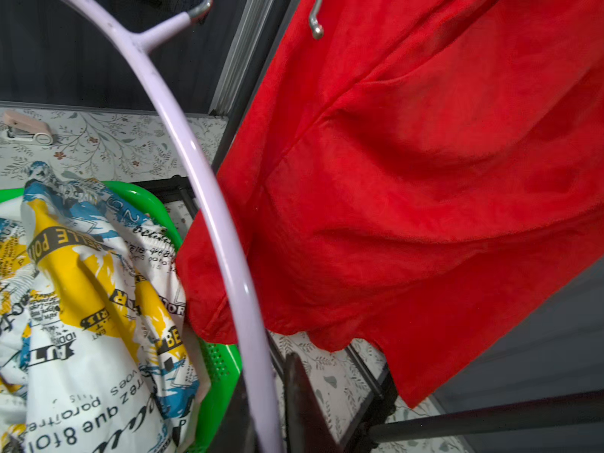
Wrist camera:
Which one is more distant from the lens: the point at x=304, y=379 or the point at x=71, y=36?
point at x=71, y=36
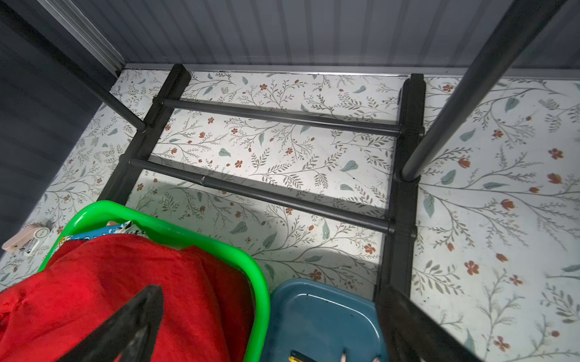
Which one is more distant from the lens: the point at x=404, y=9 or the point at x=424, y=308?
point at x=404, y=9
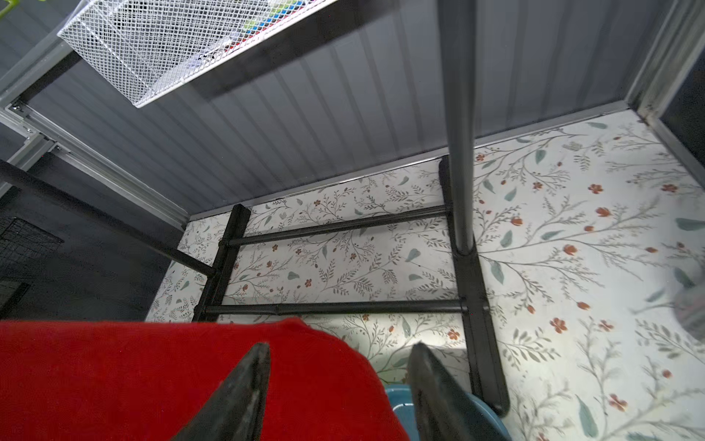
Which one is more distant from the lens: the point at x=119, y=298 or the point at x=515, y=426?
point at x=119, y=298
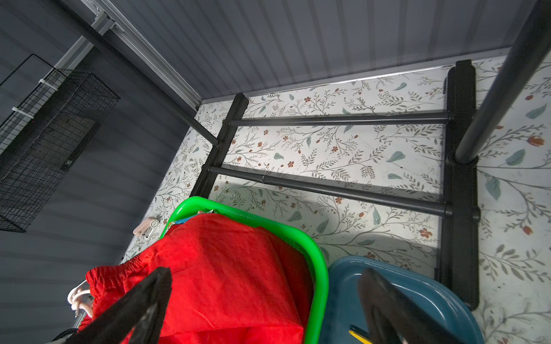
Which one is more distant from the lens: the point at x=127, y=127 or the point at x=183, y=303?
point at x=127, y=127
